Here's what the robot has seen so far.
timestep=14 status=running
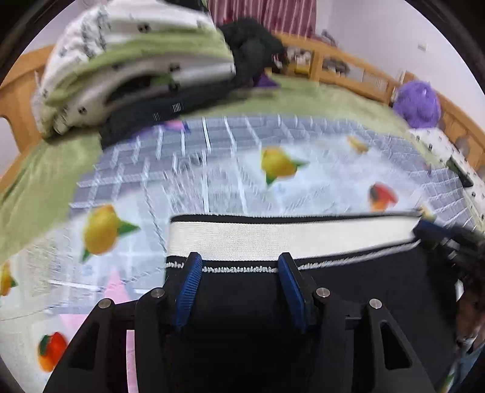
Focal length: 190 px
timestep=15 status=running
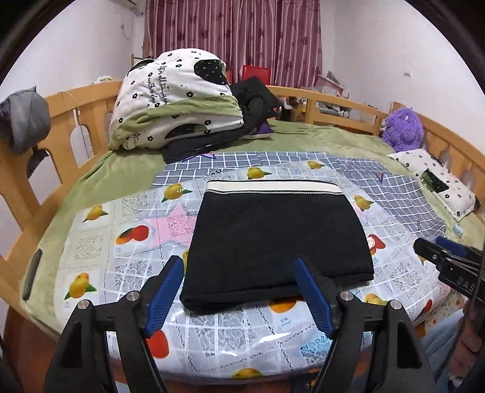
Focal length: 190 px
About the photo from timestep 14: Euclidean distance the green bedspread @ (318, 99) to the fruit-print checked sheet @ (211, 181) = 60 cm.
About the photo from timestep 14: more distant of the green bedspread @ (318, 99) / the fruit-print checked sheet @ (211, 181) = The green bedspread.
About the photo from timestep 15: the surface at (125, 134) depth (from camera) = 66 cm.
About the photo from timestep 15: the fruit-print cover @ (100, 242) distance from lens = 34 cm.
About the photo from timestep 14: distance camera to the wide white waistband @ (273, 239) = 14 cm.
